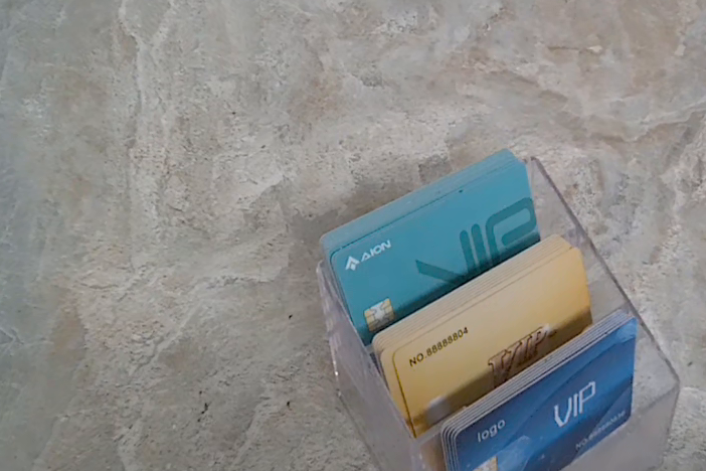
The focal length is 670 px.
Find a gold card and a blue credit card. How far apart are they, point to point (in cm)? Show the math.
Gold card: pixel (517, 312), depth ≈ 25.4 cm
Blue credit card: pixel (436, 237), depth ≈ 25.2 cm
Difference across the image ≈ 4.0 cm
Depth difference = 25.4 − 25.2 = 0.2 cm
Total distance = √(difference across the image² + depth difference²) = √(4.0² + 0.2²) = 4.0 cm
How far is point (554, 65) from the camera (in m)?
0.402
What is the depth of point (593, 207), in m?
0.353
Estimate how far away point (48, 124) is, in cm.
34.3
